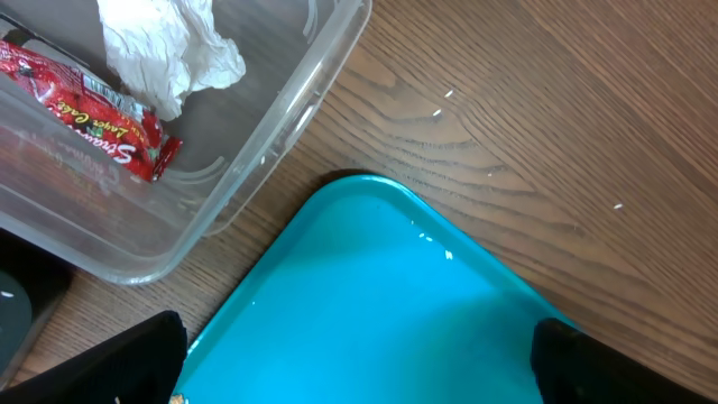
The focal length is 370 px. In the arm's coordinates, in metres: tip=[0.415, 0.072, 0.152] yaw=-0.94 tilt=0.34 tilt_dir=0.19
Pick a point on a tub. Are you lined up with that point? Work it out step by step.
Tub: at (269, 134)
Where the gripper would land: (323, 219)
Error right in the picture ≈ -0.026 m
Error up in the picture ≈ 0.052 m
Picture right, in the arm's axes = (cos(yaw), sin(yaw)) = (cos(-0.94), sin(-0.94)) = (0.590, -0.808)
Picture up, in the arm's axes = (-sin(yaw), cos(yaw)) = (0.808, 0.590)
Move = error right · picture right + error up · picture up = -0.026 · (0.590, -0.808) + 0.052 · (0.808, 0.590) = (0.027, 0.052) m
Target = tip + move = (0.415, 0.072) + (0.027, 0.052) = (0.442, 0.124) m
Length of the move = √(0.027² + 0.052²) = 0.059 m
Lined up (within 0.02 m)? 0.059 ≥ 0.02, so no
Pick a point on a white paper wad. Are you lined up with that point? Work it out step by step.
White paper wad: at (168, 51)
Where the gripper would land: (323, 219)
Error right in the picture ≈ -0.078 m
Error up in the picture ≈ 0.094 m
Picture right, in the arm's axes = (cos(yaw), sin(yaw)) = (cos(-0.94), sin(-0.94)) = (0.590, -0.808)
Picture up, in the arm's axes = (-sin(yaw), cos(yaw)) = (0.808, 0.590)
Move = error right · picture right + error up · picture up = -0.078 · (0.590, -0.808) + 0.094 · (0.808, 0.590) = (0.030, 0.118) m
Target = tip + move = (0.415, 0.072) + (0.030, 0.118) = (0.445, 0.190) m
Length of the move = √(0.030² + 0.118²) = 0.122 m
Lined up (within 0.02 m)? 0.122 ≥ 0.02, so no
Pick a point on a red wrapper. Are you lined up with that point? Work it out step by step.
Red wrapper: at (85, 107)
Where the gripper would land: (323, 219)
Error right in the picture ≈ -0.126 m
Error up in the picture ≈ 0.068 m
Picture right, in the arm's axes = (cos(yaw), sin(yaw)) = (cos(-0.94), sin(-0.94)) = (0.590, -0.808)
Picture up, in the arm's axes = (-sin(yaw), cos(yaw)) = (0.808, 0.590)
Move = error right · picture right + error up · picture up = -0.126 · (0.590, -0.808) + 0.068 · (0.808, 0.590) = (-0.019, 0.142) m
Target = tip + move = (0.415, 0.072) + (-0.019, 0.142) = (0.396, 0.214) m
Length of the move = √((-0.019)² + 0.142²) = 0.143 m
Lined up (within 0.02 m)? 0.143 ≥ 0.02, so no
